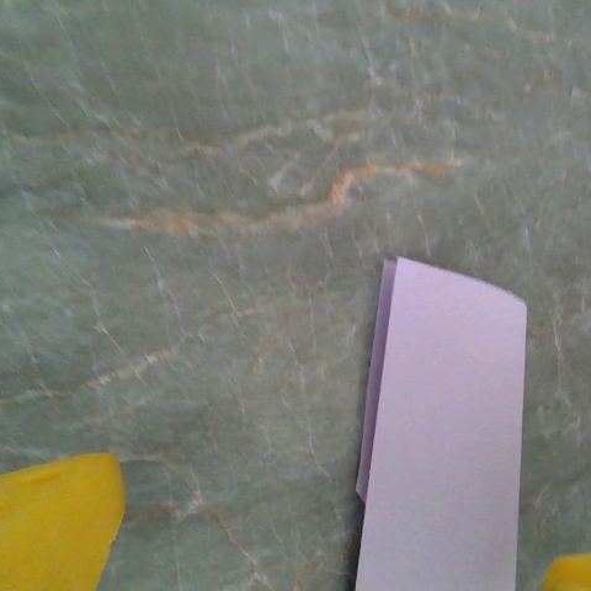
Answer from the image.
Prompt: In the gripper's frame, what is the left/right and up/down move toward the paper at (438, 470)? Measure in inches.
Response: 1.5 right and 3.9 down

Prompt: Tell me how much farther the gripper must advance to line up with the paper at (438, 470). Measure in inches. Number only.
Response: 3.9

